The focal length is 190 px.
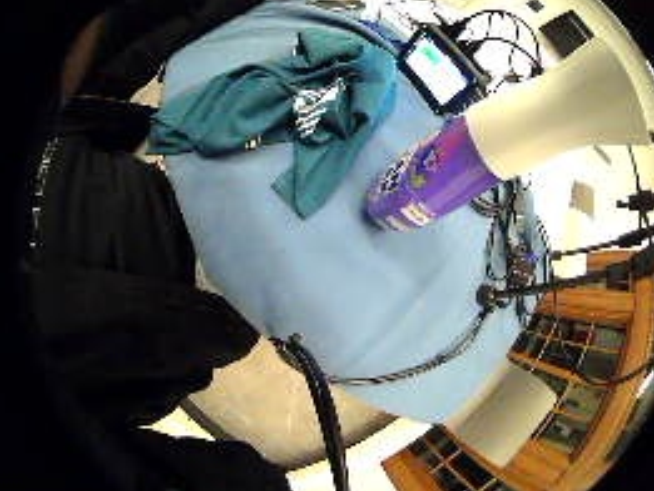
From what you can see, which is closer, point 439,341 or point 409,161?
point 409,161

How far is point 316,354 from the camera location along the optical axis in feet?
0.683

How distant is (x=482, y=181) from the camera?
0.085m

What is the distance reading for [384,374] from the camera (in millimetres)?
221

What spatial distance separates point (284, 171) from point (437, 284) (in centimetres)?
24.0

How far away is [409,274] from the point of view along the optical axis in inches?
8.94

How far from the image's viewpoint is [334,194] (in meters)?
0.211

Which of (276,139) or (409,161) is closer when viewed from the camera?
(409,161)

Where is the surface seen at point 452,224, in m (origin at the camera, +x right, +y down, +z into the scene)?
(0.179, -0.030, 0.241)

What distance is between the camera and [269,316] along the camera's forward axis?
200 millimetres

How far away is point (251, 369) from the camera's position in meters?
0.965

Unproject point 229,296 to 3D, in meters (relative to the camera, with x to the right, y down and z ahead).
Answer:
(-0.107, 0.055, 0.197)

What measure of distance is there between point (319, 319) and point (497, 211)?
32.1cm

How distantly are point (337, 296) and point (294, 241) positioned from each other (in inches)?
2.99

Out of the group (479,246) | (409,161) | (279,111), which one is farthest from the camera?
(479,246)

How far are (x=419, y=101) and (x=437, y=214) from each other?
9.55 inches

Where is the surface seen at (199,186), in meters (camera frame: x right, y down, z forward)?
(-0.142, -0.063, 0.187)

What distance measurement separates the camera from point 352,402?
100.6 centimetres

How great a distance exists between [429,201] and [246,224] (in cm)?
17.2

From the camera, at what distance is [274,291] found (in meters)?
0.201

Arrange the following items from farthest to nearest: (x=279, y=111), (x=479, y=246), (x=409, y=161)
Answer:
1. (x=479, y=246)
2. (x=279, y=111)
3. (x=409, y=161)

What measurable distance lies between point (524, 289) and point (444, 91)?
32.3 cm

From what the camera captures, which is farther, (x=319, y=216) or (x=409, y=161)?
(x=319, y=216)
